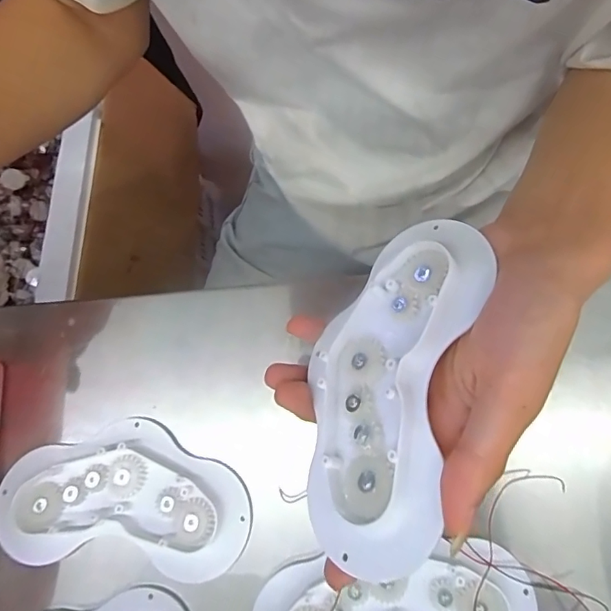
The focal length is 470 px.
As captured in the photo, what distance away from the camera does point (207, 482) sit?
0.307 m

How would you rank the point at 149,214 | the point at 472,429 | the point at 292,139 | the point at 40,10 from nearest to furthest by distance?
the point at 472,429 < the point at 40,10 < the point at 292,139 < the point at 149,214

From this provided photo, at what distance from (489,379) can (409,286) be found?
0.061 meters

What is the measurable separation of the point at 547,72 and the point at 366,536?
1.083 ft

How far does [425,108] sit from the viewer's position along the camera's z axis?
353mm

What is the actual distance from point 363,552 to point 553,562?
0.184 m

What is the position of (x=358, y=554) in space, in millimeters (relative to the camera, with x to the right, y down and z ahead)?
(22, 95, 200)

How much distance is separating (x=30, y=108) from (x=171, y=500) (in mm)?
256

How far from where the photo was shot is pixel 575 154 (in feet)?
0.822

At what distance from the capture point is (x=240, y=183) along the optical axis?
107.0 cm

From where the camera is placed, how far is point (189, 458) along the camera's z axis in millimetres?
312

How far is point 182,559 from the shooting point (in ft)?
0.992

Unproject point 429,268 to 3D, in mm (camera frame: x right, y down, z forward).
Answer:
(59, -19, 220)

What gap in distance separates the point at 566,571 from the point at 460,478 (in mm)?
191

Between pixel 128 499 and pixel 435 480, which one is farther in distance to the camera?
pixel 128 499

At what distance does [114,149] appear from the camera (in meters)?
0.583

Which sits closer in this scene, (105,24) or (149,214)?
(105,24)

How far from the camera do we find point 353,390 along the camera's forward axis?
224 millimetres

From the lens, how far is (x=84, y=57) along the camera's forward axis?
309mm

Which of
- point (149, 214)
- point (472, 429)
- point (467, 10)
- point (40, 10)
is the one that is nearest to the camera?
point (472, 429)

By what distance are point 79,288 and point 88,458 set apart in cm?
27.9

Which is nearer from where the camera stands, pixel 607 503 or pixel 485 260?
pixel 485 260

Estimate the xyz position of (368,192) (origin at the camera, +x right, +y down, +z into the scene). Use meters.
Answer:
(0.058, -0.104, 0.411)
